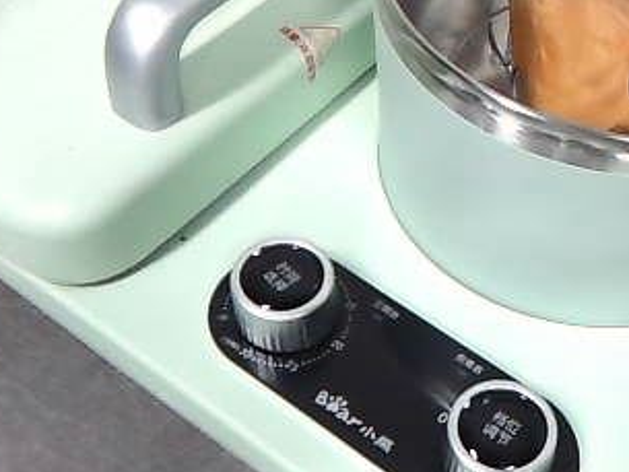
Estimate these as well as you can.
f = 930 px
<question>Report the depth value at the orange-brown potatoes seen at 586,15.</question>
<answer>0.282 meters</answer>
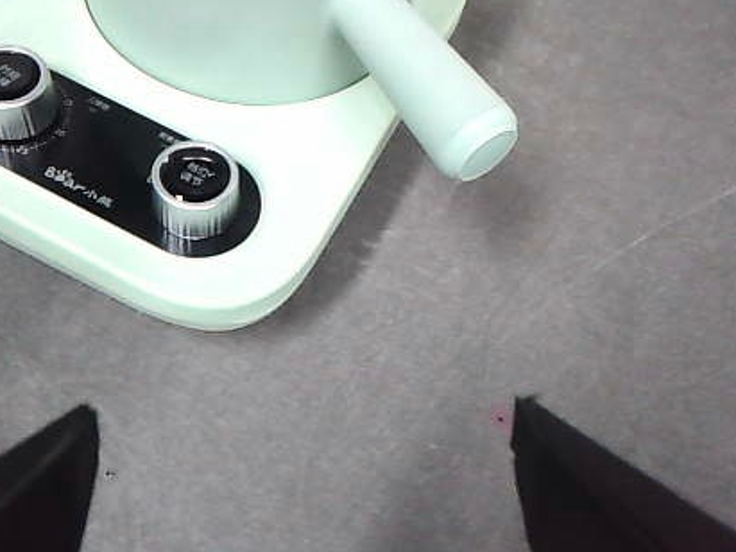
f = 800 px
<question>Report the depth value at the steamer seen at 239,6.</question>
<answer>0.293 meters</answer>
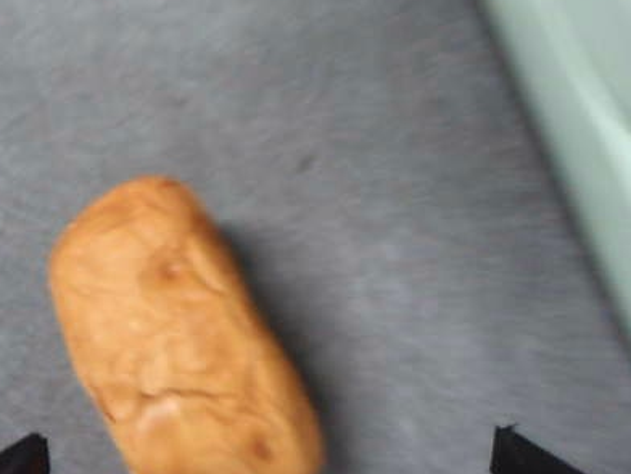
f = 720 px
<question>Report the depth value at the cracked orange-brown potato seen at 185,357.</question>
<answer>0.163 meters</answer>
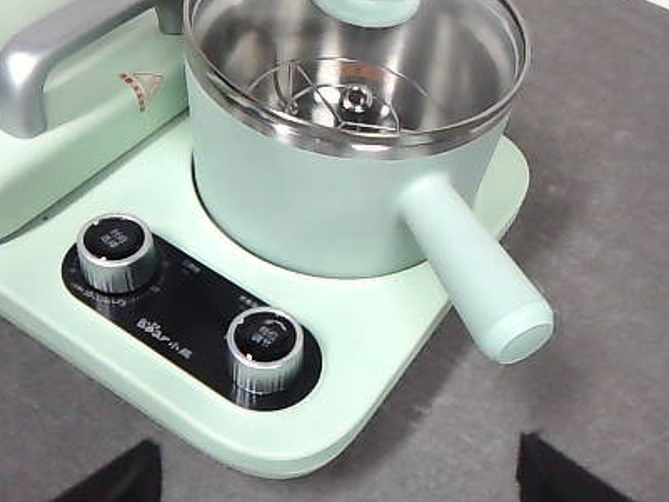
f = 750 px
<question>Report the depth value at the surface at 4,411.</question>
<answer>0.363 meters</answer>
